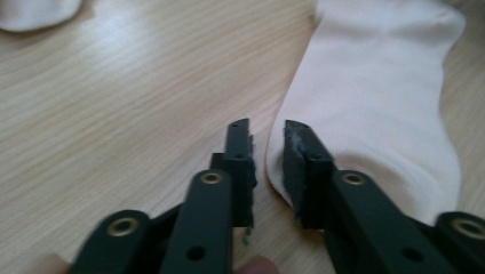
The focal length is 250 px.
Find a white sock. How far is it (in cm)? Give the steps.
Position in the image: (363, 95)
Edges: (280, 108), (438, 112)
Size in the image = √((438 − 280)² + (112 − 108)²) = 158 px
True size ≈ 8.8 cm
Distance = focal length × true size ÷ size in the image = 250 × 8.8 ÷ 158 = 13.9 cm
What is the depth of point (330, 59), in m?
0.147
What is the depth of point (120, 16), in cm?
15.5
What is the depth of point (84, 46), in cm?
14.0
